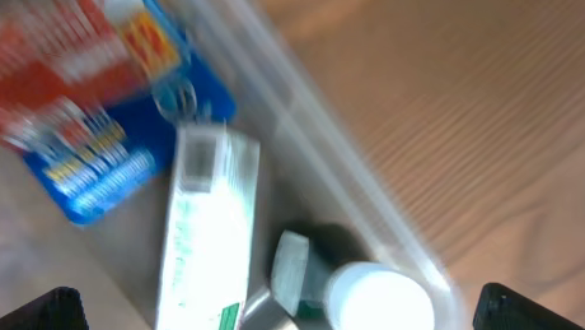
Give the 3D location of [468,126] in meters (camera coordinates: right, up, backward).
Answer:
(0.116, 0.025, -0.280)

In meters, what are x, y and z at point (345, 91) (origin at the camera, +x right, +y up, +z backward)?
(0.033, 0.047, -0.264)

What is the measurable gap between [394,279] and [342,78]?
0.16 m

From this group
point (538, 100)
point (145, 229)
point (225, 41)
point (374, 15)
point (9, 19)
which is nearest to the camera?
point (9, 19)

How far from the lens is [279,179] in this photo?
0.25 m

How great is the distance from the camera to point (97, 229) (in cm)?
22.4

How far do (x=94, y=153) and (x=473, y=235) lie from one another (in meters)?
0.23

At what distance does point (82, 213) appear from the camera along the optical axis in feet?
0.64

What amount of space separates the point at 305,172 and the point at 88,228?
0.13 metres

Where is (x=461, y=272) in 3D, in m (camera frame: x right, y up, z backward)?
(0.107, -0.068, -0.270)

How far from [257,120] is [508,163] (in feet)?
0.56

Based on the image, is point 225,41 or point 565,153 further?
point 565,153

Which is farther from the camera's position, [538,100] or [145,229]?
[538,100]

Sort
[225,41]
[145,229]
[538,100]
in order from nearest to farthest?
1. [145,229]
2. [225,41]
3. [538,100]

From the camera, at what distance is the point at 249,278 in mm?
242

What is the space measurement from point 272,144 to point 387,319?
138 mm

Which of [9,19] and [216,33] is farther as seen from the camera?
[216,33]

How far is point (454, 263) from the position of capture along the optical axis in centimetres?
27.0

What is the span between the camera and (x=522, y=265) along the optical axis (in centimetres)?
28.0

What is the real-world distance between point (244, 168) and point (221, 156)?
2.2 cm

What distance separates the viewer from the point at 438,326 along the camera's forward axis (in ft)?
0.86

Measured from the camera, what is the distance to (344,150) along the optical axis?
0.852 ft

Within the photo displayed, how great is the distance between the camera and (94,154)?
19.7 centimetres
